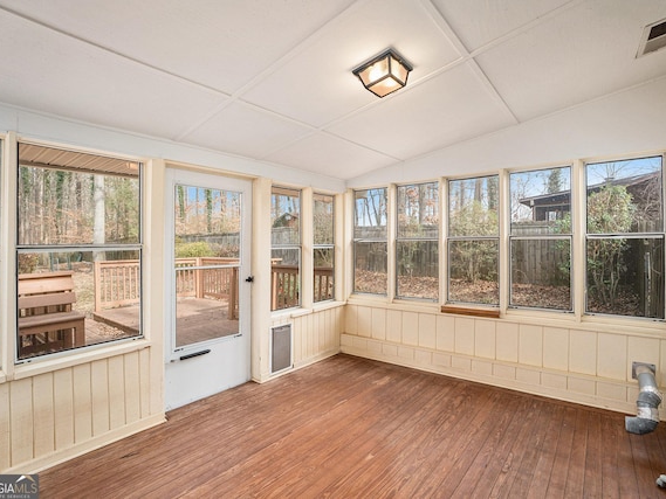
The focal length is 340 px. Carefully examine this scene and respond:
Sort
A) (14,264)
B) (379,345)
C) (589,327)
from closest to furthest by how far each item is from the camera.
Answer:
1. (14,264)
2. (589,327)
3. (379,345)

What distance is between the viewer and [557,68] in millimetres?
2420

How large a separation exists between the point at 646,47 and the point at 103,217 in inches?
161

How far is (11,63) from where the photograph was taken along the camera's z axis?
5.79 ft

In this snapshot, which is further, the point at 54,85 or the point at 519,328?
the point at 519,328

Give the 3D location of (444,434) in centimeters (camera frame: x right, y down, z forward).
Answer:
(86, 143, 262)

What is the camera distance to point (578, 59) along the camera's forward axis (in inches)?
91.4

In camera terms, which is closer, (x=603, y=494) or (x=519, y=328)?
(x=603, y=494)

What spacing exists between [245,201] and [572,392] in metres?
3.68

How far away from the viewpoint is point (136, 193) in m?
2.80

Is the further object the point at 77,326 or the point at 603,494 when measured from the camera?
the point at 77,326

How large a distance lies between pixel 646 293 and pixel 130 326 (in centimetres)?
444

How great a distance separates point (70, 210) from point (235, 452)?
2102 mm

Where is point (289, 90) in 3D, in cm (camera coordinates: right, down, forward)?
(-30, -110, 235)

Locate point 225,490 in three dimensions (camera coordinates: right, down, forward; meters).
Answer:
(-0.64, 1.44, 2.04)

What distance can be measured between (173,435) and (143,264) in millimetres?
1357

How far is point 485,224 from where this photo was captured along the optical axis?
3.76 m

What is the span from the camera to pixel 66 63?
1.81 metres

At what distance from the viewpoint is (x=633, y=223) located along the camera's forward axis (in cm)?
300

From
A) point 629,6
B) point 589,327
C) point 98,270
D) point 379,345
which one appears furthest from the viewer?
point 379,345

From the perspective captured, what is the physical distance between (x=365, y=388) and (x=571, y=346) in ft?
6.62

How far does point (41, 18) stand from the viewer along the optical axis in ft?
4.99

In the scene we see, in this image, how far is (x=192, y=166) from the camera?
10.0 ft
